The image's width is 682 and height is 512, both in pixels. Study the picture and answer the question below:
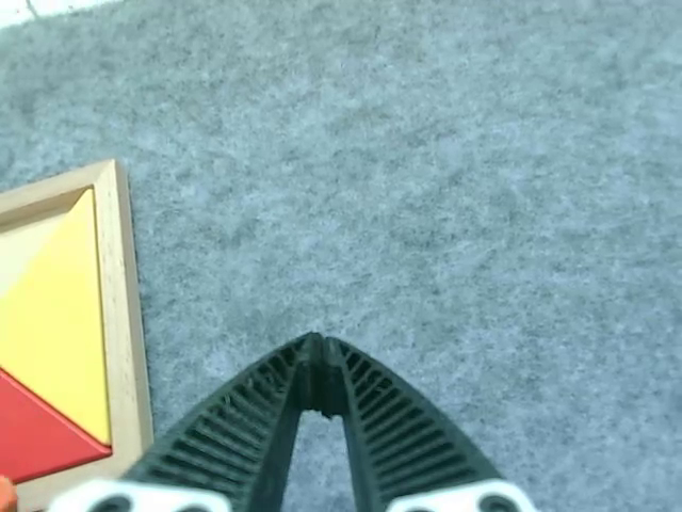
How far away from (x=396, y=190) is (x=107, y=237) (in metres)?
0.106

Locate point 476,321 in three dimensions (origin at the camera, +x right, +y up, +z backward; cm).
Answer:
(3.9, -2.1, -15.4)

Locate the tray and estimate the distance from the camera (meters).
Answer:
[128,320], 0.161 meters

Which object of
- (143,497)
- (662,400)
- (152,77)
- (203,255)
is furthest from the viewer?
(152,77)

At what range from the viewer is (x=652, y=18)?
186 millimetres

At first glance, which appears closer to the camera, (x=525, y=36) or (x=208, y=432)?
(x=208, y=432)

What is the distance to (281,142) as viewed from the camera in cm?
18.9

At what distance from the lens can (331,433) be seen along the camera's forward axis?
147mm

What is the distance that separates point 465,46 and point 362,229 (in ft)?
0.293

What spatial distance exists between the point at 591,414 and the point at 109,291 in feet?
0.521

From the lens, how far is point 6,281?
0.590 feet

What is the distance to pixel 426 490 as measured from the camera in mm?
82

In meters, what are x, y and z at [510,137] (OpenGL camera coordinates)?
(0.057, 0.043, -0.175)

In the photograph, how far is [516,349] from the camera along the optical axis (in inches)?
5.86

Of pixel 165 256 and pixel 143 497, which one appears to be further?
pixel 165 256

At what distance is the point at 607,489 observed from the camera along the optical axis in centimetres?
13.2

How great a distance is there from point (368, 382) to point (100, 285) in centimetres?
11.0

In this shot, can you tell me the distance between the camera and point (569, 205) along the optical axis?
0.533ft
